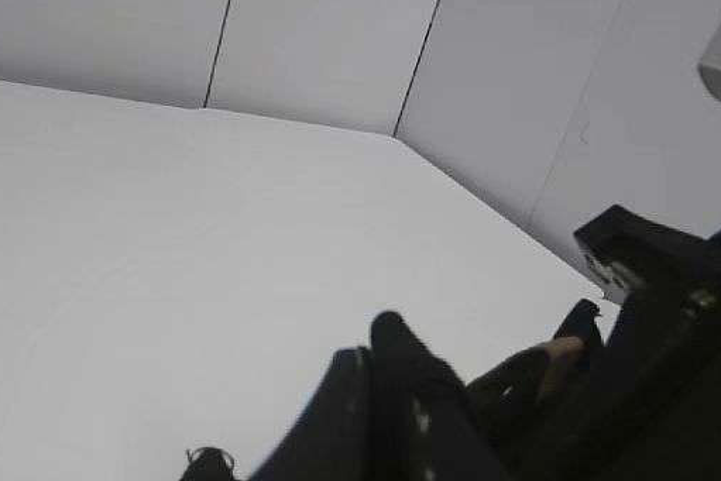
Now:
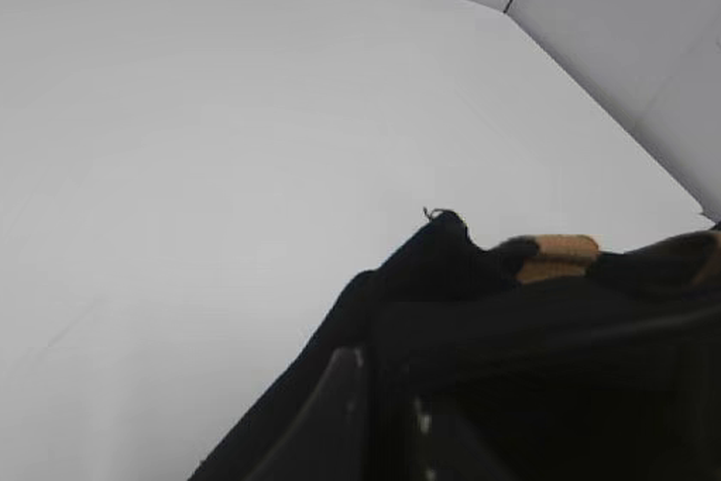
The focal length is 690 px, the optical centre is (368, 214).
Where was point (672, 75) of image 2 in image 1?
[549, 172]
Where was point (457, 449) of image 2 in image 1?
on the gripper
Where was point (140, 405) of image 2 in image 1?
out of view
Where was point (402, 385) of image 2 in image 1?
on the gripper
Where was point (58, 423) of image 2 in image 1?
out of view
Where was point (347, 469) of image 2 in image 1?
on the gripper
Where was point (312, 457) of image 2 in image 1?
on the gripper
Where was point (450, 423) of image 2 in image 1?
on the gripper
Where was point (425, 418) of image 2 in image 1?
on the gripper
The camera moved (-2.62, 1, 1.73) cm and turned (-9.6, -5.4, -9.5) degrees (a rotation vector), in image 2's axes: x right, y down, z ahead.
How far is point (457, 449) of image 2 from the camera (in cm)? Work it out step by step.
Same point in image 1: it moves with the camera, so can't triangulate
Depth by eye: about 8.5 cm
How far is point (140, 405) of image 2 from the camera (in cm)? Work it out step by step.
Same point in image 1: out of view, so can't triangulate
Depth by eye: about 27.1 cm
